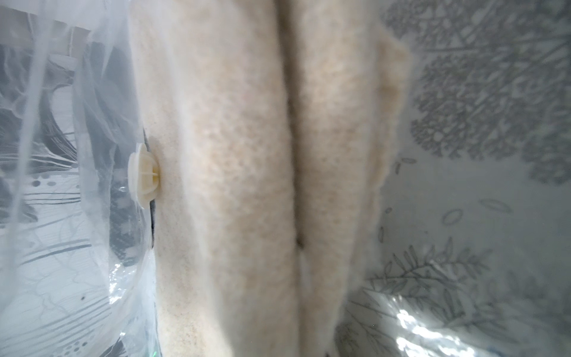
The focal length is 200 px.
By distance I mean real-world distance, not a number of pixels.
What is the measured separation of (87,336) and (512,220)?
0.949 meters

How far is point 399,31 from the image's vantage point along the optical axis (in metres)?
0.078

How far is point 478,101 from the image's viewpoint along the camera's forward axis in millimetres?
66

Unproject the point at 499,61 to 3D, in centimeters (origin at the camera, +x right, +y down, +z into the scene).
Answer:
(6.8, -3.4, 6.2)

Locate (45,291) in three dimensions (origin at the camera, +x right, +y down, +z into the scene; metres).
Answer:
(-0.625, 0.277, 0.525)

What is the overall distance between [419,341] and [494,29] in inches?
4.49

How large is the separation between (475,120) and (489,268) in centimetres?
4.8

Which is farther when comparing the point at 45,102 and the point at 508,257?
the point at 45,102

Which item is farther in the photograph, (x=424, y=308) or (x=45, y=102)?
(x=45, y=102)

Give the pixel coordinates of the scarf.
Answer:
[232,185]

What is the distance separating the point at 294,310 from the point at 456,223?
6.7cm

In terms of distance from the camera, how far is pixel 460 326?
78 millimetres

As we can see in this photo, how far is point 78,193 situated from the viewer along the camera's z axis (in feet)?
1.829

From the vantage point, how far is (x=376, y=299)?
100 millimetres

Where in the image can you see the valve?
[143, 176]

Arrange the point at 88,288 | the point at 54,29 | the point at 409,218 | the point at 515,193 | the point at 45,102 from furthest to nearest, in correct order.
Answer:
the point at 88,288
the point at 45,102
the point at 54,29
the point at 409,218
the point at 515,193

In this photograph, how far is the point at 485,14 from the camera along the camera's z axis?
63 mm

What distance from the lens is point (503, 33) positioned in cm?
6.1

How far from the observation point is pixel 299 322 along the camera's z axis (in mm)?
66
